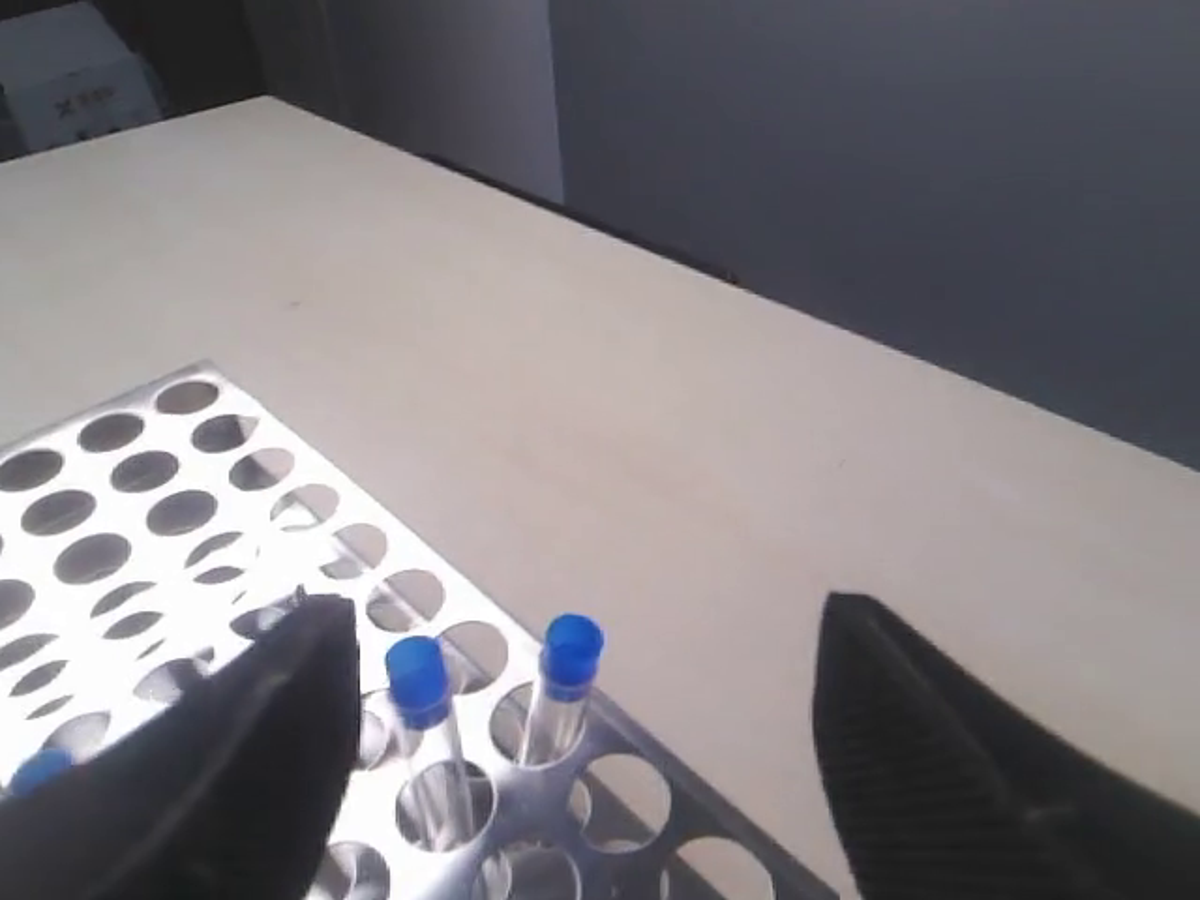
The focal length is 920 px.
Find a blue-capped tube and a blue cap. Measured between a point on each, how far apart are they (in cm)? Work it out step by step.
Blue-capped tube: pixel (572, 645), depth ≈ 18.3 cm
Blue cap: pixel (419, 685), depth ≈ 18.1 cm
Offset across the image ≈ 3.1 cm
Depth offset = 18.3 - 18.1 = 0.2 cm
Straight-line distance = √(offset across the image² + depth offset²) = √(3.1² + 0.2²) = 3.1 cm
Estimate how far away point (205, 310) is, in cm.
56.1
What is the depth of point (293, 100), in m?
1.795
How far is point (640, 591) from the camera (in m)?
0.361
